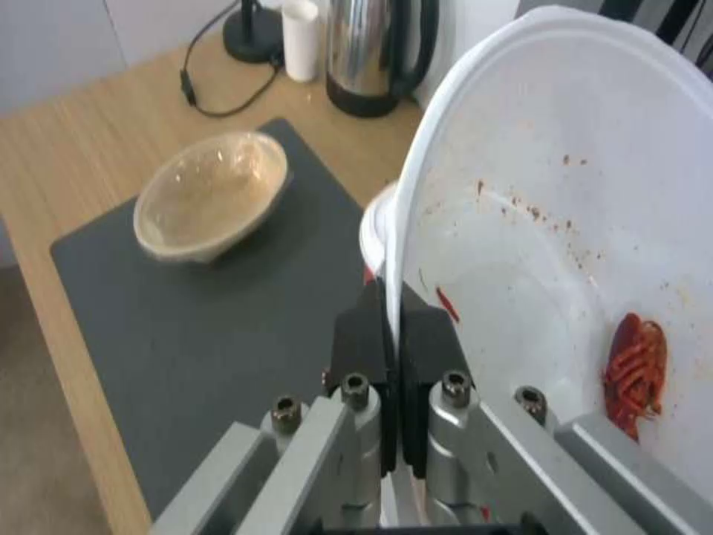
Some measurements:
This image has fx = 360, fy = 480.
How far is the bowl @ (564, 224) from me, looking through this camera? about 19.5 centimeters
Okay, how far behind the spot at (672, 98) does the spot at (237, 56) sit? about 57.9 centimeters
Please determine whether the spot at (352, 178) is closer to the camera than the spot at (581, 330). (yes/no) no
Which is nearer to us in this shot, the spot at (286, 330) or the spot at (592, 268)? the spot at (592, 268)
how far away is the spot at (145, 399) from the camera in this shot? about 42.3 centimeters
